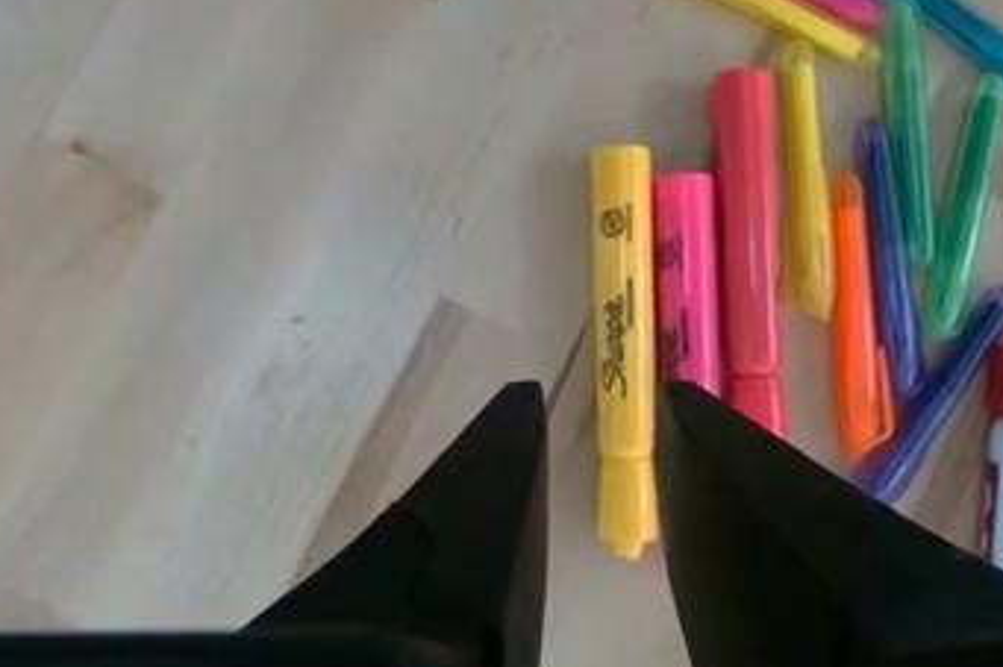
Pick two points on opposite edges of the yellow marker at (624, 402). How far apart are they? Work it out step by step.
Real size ≈ 12.0 cm
Opposite edges: (620, 145), (627, 556)
Size in the image = sqrt((627 - 620)^2 + (556 - 145)^2) = 411 px
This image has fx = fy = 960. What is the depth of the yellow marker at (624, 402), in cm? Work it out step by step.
Depth = focal length * real size / size in the image = 960 * 12.0 / 411 = 28.0 cm
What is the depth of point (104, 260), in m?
0.284
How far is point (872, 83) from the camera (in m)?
0.307
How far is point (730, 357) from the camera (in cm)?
28.5
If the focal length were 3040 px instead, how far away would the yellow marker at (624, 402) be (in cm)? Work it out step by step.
Depth = focal length * real size / size in the image = 3040 * 12.0 / 411 = 88.8 cm
